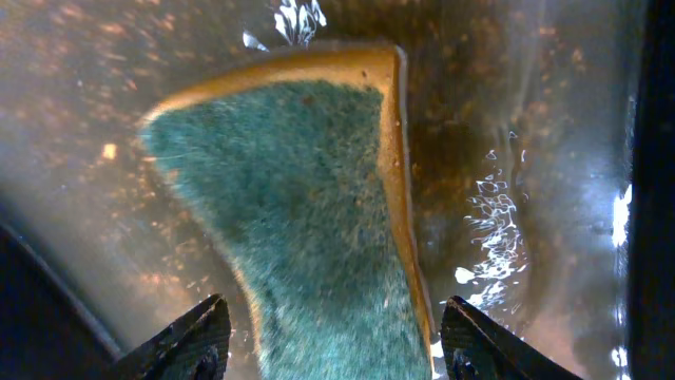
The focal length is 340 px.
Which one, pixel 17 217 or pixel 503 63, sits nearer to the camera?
pixel 503 63

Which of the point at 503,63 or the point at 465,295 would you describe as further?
the point at 465,295

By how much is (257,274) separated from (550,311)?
0.095 meters

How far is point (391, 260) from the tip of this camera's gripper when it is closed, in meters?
0.022

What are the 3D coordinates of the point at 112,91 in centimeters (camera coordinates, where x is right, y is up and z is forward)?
(-5.7, 2.5, 8.8)

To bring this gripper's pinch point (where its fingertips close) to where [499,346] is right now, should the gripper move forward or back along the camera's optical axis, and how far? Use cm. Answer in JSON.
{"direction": "back", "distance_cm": 3.0}

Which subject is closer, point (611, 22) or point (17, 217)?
point (611, 22)

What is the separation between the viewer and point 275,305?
102 millimetres

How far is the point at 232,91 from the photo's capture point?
0.269 ft

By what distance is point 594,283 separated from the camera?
105mm

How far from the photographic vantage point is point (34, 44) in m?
0.083

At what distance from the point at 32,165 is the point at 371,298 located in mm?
105

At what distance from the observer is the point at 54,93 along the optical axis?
88mm

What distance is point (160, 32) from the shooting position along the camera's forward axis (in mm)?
81

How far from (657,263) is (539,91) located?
5.8cm

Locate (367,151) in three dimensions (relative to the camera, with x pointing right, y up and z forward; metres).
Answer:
(0.008, 0.009, 0.086)

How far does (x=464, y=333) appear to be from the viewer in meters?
0.079

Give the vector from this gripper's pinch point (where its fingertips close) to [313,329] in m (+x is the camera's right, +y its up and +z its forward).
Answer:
(-0.006, -0.008, 0.009)

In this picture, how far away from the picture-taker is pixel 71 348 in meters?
0.113

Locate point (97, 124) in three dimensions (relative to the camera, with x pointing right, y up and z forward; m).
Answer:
(-0.064, 0.017, 0.091)

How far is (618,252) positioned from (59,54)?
0.160 metres

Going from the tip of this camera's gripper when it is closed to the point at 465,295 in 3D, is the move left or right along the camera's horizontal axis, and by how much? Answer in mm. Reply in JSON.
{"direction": "right", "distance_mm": 42}

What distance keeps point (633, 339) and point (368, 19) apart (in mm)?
126

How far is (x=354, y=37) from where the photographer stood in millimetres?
77
